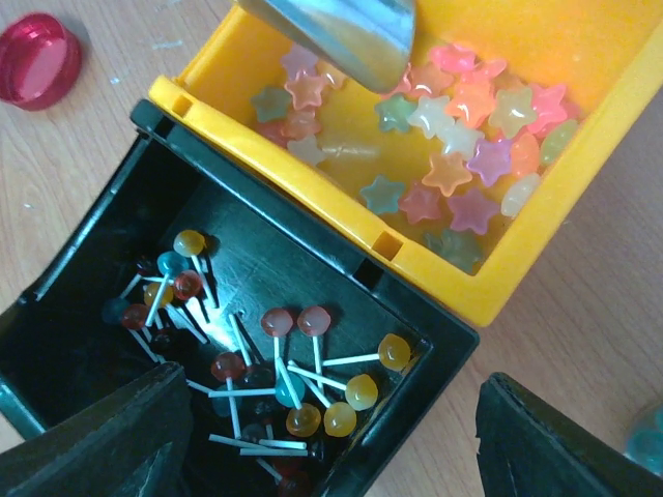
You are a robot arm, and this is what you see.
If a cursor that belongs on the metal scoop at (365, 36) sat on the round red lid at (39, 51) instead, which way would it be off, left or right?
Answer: left
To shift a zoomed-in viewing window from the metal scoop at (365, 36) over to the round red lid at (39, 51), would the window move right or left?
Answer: left
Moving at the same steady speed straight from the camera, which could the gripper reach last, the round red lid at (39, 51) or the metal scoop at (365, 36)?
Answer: the round red lid
